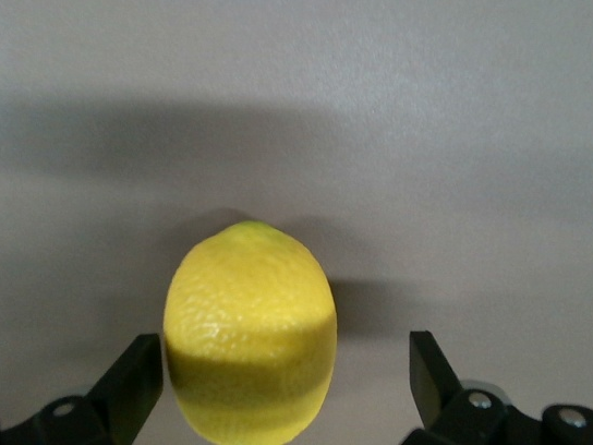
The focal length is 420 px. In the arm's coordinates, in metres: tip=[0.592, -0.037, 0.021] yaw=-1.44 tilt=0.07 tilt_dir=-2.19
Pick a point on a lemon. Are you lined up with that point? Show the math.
Lemon: at (250, 313)
Where the gripper would land: (286, 338)
Offset right in the image ≈ -0.011 m
Offset up in the image ≈ 0.026 m
Image right, in the arm's axes = (cos(yaw), sin(yaw)) = (cos(-1.44), sin(-1.44)) = (0.130, -0.991)
Image up, in the arm's axes = (-sin(yaw), cos(yaw)) = (0.991, 0.130)
Move = offset right × image right + offset up × image up = -0.011 × (0.130, -0.991) + 0.026 × (0.991, 0.130) = (0.024, 0.014) m
Target = tip + move = (0.592, -0.037) + (0.024, 0.014) = (0.616, -0.023) m
Length of the move = √(0.024² + 0.014²) = 0.028 m
Lined up (within 0.02 m)? 0.028 ≥ 0.02, so no
